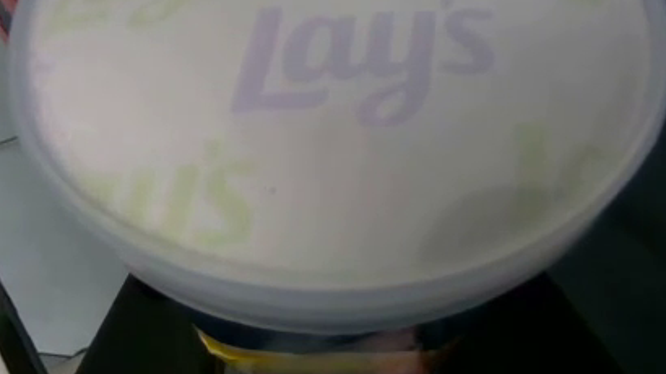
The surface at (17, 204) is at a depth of 126.9 centimeters.
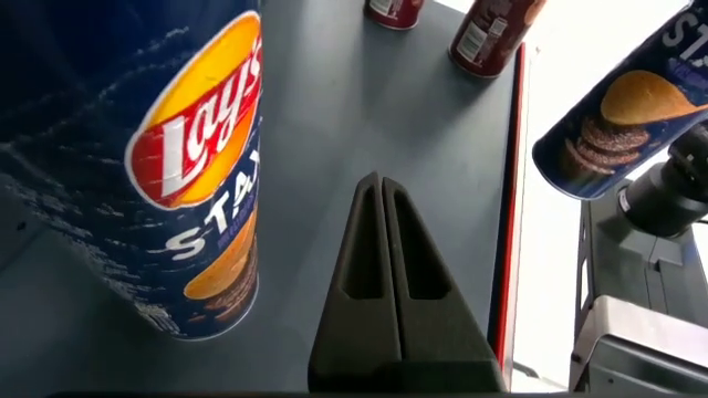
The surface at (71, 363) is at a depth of 18.9 centimeters.
